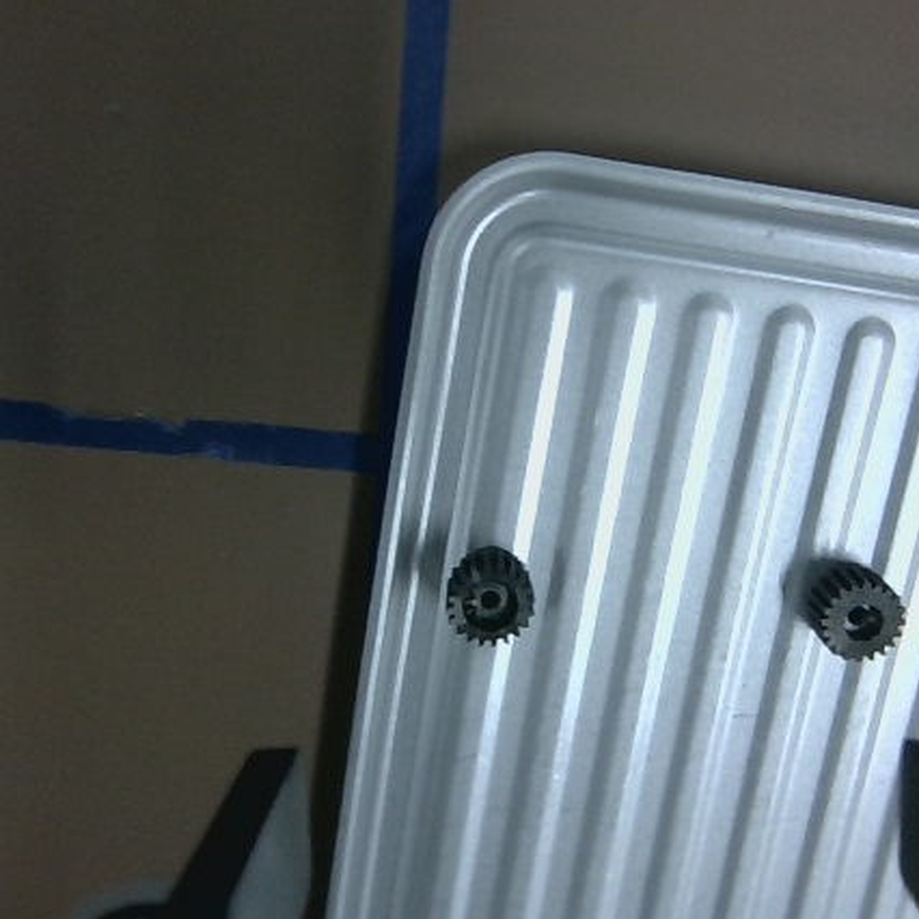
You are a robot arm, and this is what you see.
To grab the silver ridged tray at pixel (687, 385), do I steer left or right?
Right.
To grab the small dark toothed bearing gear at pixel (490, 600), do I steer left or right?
Left.
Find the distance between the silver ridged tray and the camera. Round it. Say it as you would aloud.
Twenty-four centimetres.
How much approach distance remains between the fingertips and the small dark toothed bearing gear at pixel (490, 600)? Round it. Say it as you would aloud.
Eight centimetres.
